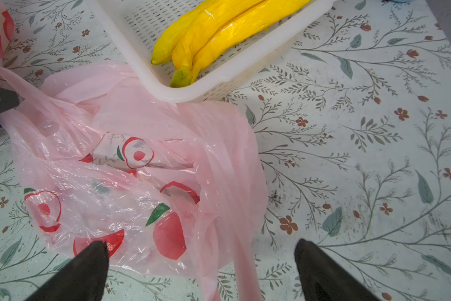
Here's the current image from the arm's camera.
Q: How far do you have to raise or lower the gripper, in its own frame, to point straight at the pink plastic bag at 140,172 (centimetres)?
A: 6.8 centimetres down
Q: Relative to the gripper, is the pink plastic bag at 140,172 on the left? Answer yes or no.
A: yes
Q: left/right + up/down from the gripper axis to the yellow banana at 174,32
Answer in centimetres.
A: 4.7 centimetres left / 8.8 centimetres up
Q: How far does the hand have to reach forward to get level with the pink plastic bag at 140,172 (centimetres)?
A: roughly 15.8 centimetres
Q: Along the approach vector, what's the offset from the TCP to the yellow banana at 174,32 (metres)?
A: roughly 0.280 metres
